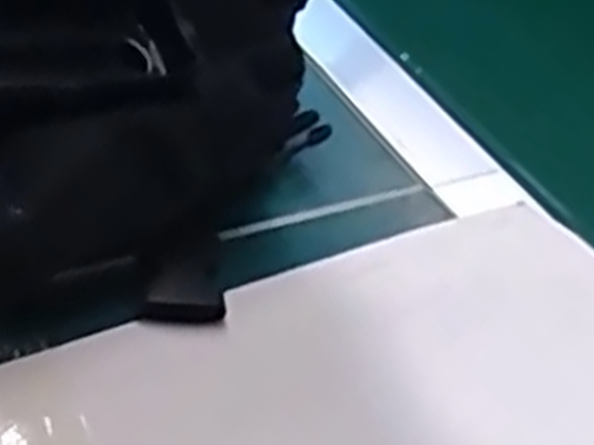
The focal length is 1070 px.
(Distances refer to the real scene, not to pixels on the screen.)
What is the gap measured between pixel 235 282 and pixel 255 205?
47 mm

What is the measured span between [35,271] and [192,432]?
81 millimetres

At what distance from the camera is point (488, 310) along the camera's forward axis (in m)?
0.41

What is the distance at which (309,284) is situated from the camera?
0.40 m

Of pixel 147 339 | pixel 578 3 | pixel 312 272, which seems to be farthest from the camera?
pixel 578 3

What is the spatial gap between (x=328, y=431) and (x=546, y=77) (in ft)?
3.02

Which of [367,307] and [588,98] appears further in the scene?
[588,98]

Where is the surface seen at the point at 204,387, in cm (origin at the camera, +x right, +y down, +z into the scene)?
(-3.1, 5.5, 35.9)

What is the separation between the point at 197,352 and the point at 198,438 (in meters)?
0.03

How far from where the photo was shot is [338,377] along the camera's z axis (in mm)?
377

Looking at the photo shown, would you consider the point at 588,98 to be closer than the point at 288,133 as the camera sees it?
No

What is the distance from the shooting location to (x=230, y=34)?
17.09 inches

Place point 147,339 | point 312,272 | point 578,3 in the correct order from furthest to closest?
point 578,3
point 312,272
point 147,339

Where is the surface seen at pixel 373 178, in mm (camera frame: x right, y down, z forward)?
(32, -19, 461)

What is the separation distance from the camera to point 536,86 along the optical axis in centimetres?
120.9

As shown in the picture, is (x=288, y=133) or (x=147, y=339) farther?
(x=288, y=133)

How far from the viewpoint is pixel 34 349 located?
1.155ft

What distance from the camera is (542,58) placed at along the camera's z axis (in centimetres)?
119.9

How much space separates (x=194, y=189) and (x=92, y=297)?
6.4 cm

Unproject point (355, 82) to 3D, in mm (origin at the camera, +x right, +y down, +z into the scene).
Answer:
(27, -66, 506)

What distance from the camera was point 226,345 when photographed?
0.37 m

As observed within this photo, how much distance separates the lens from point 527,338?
0.41 m

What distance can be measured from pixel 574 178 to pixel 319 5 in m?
0.70
